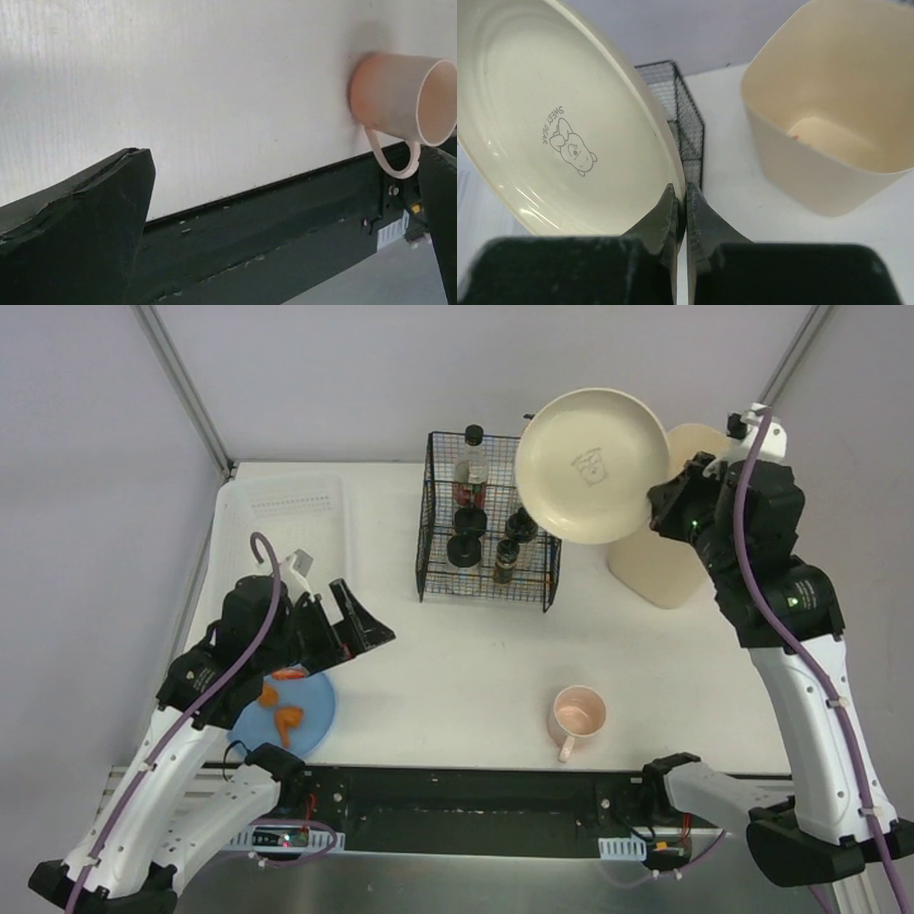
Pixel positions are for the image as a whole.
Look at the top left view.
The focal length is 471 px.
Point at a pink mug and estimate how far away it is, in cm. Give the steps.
Pixel: (402, 95)
Endpoints: (350, 111), (456, 122)
Size in the image = √((456 − 350)² + (122 − 111)²) = 107 px
True size ≈ 11.2 cm
Depth = focal length × true size ÷ size in the image = 471 × 11.2 ÷ 107 = 49.3 cm
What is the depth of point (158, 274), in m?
0.384
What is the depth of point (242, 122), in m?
0.416
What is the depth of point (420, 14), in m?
0.575
